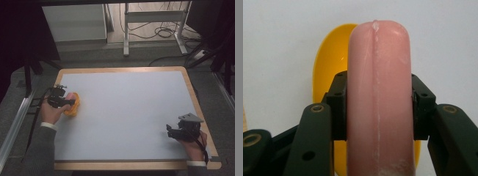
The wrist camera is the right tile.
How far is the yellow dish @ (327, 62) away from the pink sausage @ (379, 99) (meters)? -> Roughly 0.070 m in a straight line.
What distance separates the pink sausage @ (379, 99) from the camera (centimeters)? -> Around 7.6 cm.
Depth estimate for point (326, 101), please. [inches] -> The depth is 3.2 in.
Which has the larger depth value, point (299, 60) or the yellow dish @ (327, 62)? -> My answer is point (299, 60).
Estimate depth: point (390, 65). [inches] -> Point (390, 65) sits about 3.1 in away.
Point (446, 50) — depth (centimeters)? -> About 19.2 cm from the camera.
